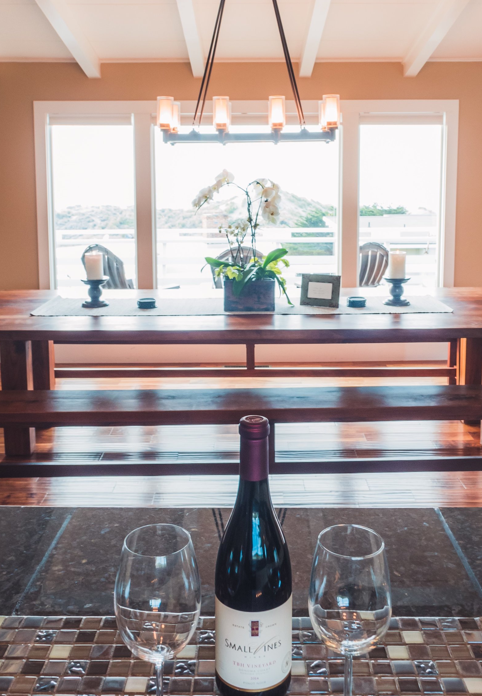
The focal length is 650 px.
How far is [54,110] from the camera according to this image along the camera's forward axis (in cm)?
494

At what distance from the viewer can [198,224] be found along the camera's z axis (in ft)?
17.5

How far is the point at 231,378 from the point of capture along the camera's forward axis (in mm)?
4744

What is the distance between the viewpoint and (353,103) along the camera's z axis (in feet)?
16.1

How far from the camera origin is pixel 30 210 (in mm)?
5089

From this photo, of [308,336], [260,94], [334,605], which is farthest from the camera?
[260,94]

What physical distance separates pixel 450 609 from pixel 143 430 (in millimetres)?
3027

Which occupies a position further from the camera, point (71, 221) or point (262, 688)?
point (71, 221)

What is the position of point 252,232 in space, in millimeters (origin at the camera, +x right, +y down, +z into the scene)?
(51, -533, 2946)

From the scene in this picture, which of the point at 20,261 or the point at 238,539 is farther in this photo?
the point at 20,261

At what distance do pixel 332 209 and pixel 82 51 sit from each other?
7.47 feet

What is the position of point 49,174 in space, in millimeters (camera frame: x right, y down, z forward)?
(-1525, -1385, 5057)

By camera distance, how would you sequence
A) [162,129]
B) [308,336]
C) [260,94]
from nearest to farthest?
[308,336]
[162,129]
[260,94]

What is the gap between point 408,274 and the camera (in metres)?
5.34

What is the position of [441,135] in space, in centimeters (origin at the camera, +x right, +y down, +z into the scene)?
(162, -171, 505)

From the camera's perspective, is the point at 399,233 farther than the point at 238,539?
Yes

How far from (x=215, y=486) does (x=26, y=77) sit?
3.63 metres

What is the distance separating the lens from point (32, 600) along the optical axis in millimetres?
838

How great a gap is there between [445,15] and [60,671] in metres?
4.28

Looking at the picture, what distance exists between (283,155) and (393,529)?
15.0ft

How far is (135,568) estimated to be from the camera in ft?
2.04

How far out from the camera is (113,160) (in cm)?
513

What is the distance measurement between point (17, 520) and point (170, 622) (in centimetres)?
51
